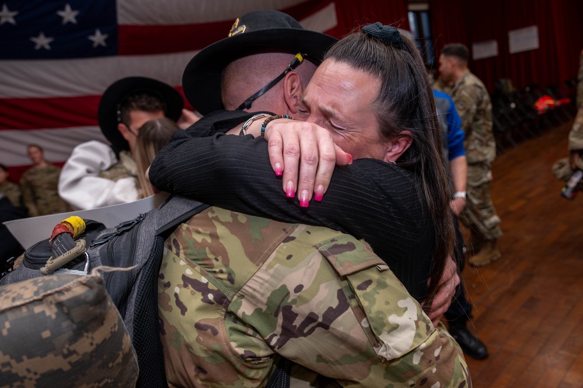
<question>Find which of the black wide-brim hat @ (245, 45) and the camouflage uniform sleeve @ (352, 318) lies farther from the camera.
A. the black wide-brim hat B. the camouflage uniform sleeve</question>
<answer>A</answer>
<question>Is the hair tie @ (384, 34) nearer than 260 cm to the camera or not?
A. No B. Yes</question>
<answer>B</answer>
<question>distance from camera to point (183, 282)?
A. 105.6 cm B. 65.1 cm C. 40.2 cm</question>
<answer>A</answer>
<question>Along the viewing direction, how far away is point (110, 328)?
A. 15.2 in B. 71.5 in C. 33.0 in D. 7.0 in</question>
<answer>C</answer>
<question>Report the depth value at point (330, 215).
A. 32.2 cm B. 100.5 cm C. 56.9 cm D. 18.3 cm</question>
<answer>B</answer>
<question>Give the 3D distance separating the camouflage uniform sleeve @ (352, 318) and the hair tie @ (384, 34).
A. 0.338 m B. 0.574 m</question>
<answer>B</answer>
